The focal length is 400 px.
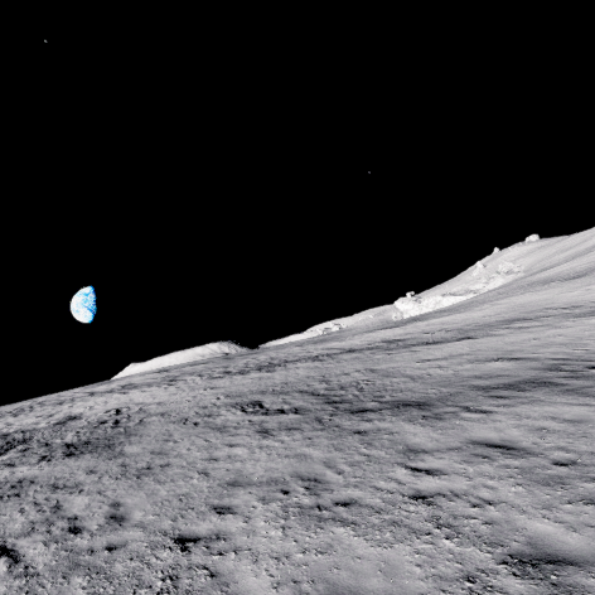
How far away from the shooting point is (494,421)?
10373 mm

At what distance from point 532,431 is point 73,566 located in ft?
31.8

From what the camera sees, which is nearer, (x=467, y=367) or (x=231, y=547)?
(x=231, y=547)

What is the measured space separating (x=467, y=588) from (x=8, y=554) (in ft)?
25.6

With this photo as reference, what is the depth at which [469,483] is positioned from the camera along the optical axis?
726 centimetres

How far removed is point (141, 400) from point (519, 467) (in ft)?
75.9

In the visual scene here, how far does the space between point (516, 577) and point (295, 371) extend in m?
20.9

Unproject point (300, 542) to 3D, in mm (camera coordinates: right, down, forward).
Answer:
(41, 3831, 5998)

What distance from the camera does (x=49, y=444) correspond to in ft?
53.3

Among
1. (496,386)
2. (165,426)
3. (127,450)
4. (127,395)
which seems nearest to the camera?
(127,450)

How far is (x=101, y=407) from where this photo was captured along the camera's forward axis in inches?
1018

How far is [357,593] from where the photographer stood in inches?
187

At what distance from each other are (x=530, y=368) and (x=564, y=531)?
36.5ft

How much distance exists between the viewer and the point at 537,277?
5725 cm

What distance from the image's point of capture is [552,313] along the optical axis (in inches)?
1126

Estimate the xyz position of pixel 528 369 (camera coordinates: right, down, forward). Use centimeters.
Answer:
(853, 280, 1534)

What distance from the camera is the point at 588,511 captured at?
5974 mm

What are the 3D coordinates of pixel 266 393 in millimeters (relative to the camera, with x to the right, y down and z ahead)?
(-1528, 4765, 19108)

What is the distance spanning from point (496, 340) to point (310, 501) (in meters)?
18.8

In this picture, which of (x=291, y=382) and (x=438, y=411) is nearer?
(x=438, y=411)

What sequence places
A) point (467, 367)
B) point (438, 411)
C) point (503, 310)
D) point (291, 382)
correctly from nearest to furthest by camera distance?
1. point (438, 411)
2. point (467, 367)
3. point (291, 382)
4. point (503, 310)

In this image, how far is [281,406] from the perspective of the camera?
15.7 meters

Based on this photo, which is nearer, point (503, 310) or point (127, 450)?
point (127, 450)
